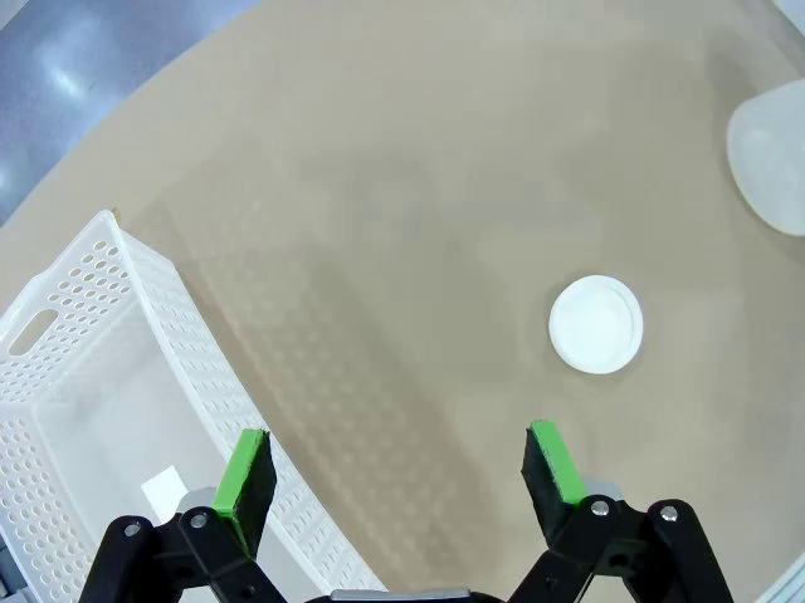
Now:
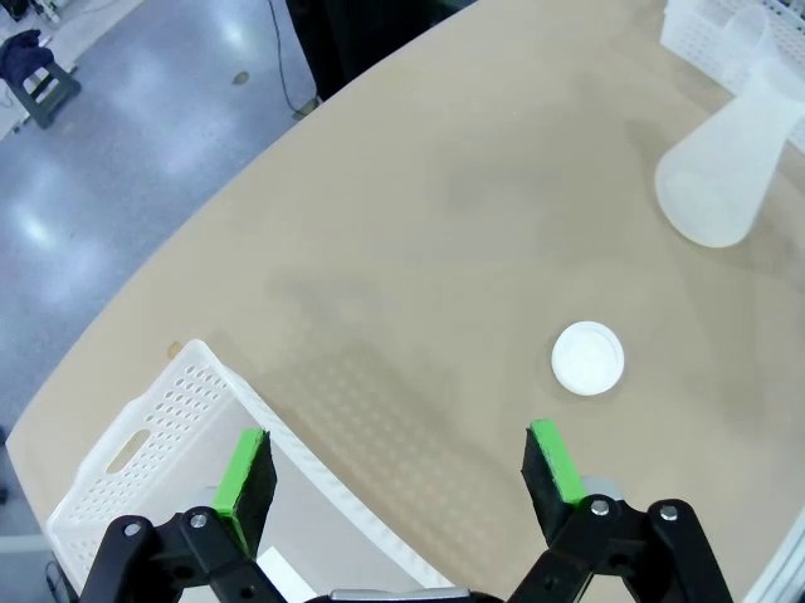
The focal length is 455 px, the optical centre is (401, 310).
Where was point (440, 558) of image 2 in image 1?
[356, 526]
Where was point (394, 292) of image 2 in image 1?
[370, 185]
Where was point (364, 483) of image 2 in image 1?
[284, 415]
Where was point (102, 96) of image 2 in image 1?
out of view
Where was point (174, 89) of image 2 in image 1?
out of view
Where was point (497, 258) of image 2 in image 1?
[511, 169]
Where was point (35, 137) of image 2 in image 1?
out of view
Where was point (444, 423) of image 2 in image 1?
[394, 365]
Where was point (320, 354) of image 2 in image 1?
[264, 247]
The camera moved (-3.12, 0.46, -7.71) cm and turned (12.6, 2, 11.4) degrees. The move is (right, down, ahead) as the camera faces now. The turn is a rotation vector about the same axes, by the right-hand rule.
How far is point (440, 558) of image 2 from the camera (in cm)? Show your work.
Match in image 1: (356, 526)
Lens distortion: too large to triangulate
Depth by eye ≈ 28.5 cm
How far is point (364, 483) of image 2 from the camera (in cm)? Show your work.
Match in image 1: (284, 415)
Lens distortion: too large to triangulate
Depth by eye ≈ 30.8 cm
